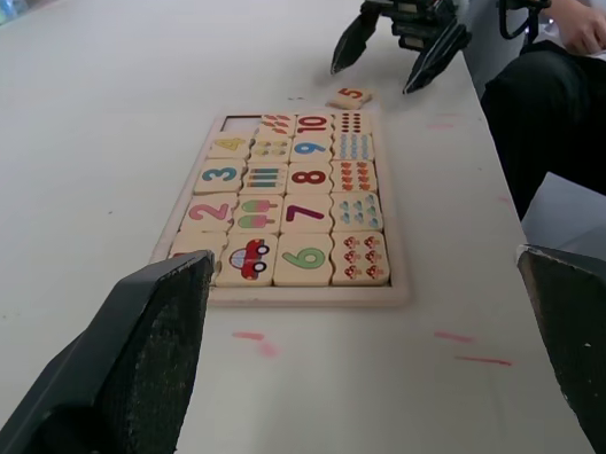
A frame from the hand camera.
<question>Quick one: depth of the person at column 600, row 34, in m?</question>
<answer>0.883 meters</answer>
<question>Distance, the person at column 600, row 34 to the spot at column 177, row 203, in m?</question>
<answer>0.993 meters</answer>
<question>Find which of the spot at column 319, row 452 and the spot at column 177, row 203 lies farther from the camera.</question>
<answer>the spot at column 177, row 203</answer>
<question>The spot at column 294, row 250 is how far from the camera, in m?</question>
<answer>0.237 meters</answer>
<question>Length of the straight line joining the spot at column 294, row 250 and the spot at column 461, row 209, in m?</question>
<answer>0.105 meters</answer>
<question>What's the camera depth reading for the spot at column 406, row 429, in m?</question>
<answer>0.166 meters</answer>
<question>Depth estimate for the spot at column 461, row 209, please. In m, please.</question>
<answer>0.265 meters</answer>
